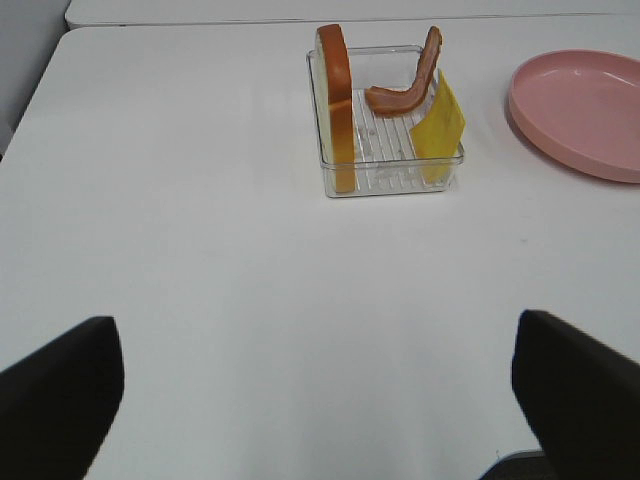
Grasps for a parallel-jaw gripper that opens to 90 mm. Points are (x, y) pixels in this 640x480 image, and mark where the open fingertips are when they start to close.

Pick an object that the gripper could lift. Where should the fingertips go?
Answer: [[308, 81], [359, 79]]

